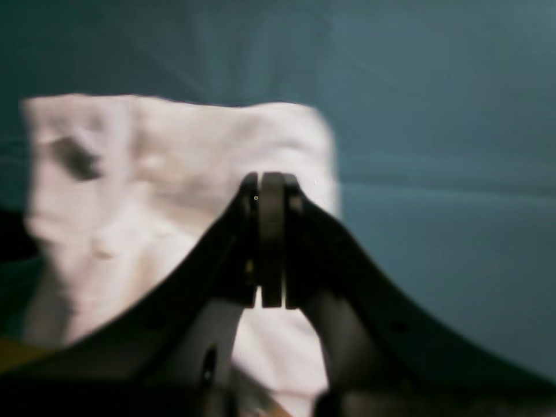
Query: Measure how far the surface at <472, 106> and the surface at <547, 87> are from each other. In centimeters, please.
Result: 6.7 centimeters
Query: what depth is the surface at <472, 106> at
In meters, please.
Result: 0.272 meters
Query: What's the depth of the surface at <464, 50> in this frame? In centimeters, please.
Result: 29.0 centimeters
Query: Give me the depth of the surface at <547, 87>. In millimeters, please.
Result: 270 millimeters
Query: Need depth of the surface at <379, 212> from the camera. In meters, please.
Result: 0.255 meters
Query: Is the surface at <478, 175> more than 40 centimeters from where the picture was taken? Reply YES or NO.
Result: NO
